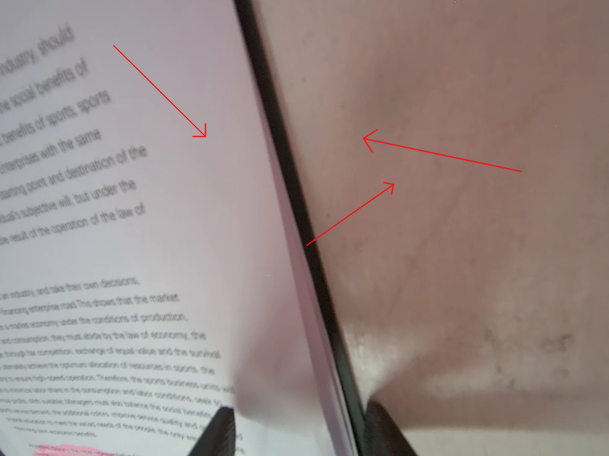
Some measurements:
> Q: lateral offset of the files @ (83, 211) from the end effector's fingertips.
In the left-right direction, the files @ (83, 211) is displaced from the claw by 58 millimeters left.
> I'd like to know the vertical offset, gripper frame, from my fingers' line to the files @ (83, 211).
Relative to where the jaws point in the wrist view, the files @ (83, 211) is 56 millimeters up.
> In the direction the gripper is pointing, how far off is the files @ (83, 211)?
Measured along the approach axis, the fingertips are short of the files @ (83, 211) by 21 millimeters.
